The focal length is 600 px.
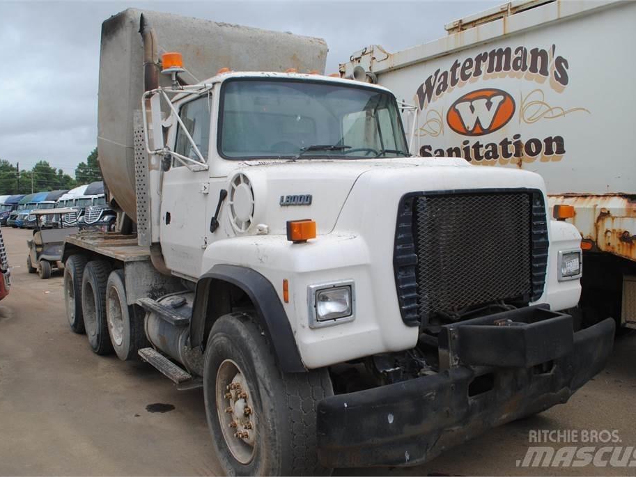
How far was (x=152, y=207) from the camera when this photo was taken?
205 inches

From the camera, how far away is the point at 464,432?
3085 millimetres

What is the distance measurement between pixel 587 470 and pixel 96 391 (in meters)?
4.01

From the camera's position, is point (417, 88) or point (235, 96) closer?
point (235, 96)

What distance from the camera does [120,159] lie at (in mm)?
6061

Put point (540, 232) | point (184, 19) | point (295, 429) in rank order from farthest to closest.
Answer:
point (184, 19)
point (540, 232)
point (295, 429)

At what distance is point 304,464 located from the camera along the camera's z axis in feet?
10.1

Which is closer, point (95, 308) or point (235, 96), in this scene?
point (235, 96)

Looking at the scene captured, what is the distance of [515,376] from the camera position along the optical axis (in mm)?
3256

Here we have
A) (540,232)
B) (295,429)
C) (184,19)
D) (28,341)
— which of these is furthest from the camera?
(28,341)

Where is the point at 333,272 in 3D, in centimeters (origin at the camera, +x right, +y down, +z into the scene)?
(8, 17, 295)

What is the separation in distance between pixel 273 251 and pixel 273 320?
37 centimetres

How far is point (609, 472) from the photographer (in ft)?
12.3

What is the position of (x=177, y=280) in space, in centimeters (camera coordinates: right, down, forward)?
(-133, 40, 559)

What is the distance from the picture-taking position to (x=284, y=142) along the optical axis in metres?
4.30

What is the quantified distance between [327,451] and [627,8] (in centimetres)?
427

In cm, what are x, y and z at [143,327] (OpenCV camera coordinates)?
(-168, 86, 568)

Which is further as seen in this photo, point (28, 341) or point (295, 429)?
point (28, 341)

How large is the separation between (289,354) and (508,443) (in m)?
2.09

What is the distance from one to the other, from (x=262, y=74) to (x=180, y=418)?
274 cm

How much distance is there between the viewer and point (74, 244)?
7269mm

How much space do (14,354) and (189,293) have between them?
2.81 meters

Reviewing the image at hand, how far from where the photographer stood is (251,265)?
10.8ft
